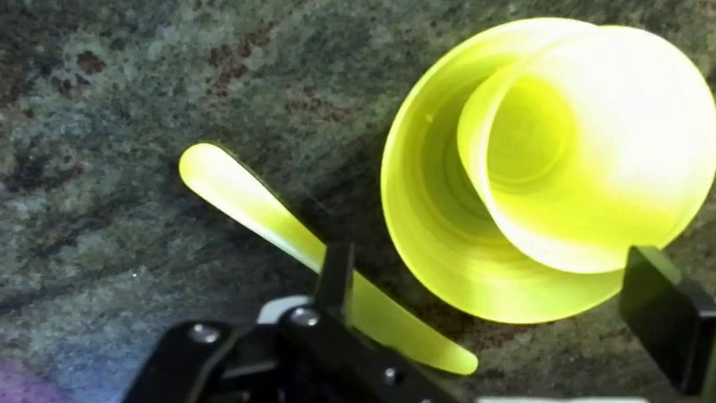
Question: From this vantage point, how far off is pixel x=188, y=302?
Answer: That's 28.3 cm.

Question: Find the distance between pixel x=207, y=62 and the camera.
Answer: It's 25.5 cm away.

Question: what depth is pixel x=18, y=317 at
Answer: 28.2 cm or so.

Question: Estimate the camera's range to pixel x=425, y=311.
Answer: Looks like 28.8 cm.

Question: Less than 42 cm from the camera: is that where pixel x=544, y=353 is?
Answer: Yes

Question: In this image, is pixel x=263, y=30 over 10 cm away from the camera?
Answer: Yes

